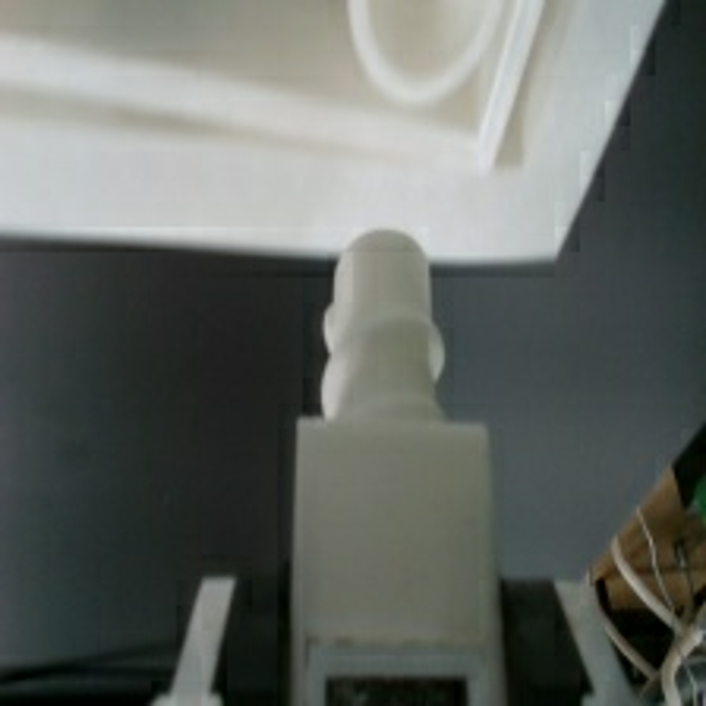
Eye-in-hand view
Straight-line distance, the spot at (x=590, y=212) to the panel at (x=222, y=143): 0.132 m.
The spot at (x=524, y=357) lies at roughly 0.223 m from the camera.
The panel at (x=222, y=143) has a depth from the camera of 0.123 m.
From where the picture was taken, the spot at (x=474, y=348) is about 0.216 m away.
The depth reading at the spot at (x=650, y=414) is 0.258 m.
